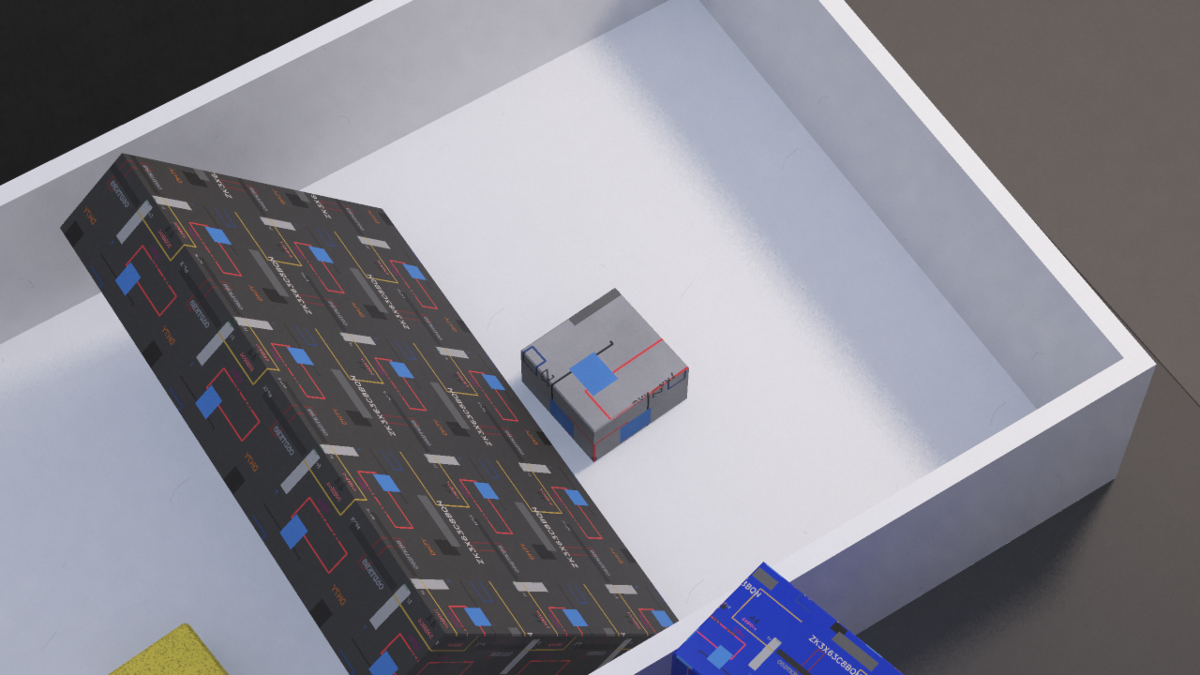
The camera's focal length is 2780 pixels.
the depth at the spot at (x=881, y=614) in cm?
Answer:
142 centimetres
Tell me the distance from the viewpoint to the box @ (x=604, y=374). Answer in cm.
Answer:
146 centimetres
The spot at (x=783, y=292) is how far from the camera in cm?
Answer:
152 centimetres
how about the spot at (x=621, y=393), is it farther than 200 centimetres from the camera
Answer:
no
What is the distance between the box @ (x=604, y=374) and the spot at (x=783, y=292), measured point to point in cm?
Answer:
13 centimetres
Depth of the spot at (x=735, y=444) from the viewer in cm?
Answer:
148 centimetres
